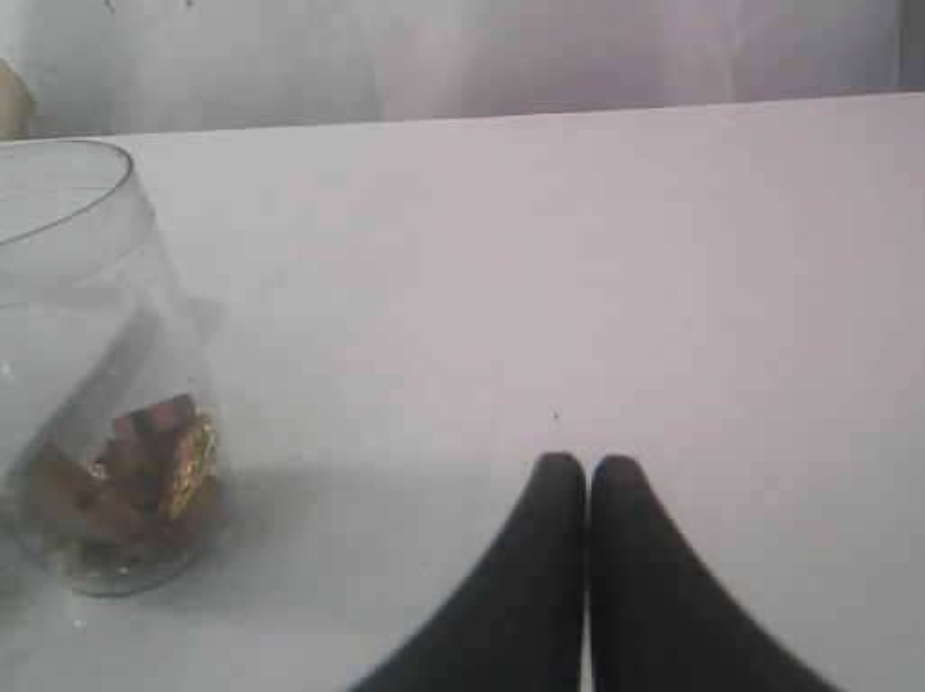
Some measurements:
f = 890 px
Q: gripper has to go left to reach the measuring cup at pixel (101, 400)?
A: yes
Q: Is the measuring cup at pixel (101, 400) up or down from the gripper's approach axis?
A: down
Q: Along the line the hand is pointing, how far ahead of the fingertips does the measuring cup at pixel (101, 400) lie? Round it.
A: 13cm
